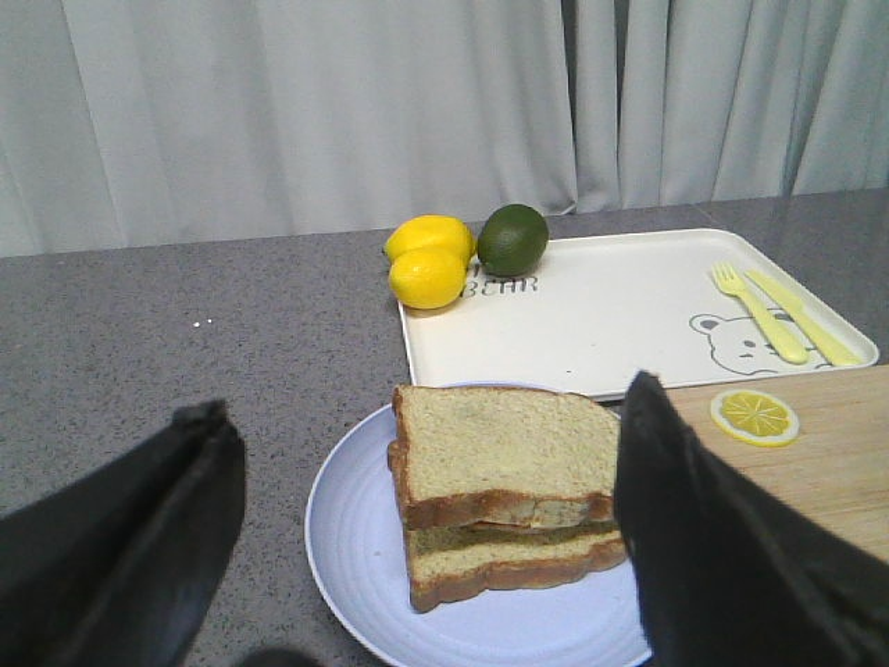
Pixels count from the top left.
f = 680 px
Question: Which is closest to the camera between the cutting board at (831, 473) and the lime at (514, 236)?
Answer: cutting board

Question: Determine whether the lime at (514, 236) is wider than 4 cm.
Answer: Yes

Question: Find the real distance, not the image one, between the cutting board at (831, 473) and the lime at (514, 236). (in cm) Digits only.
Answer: 33.2

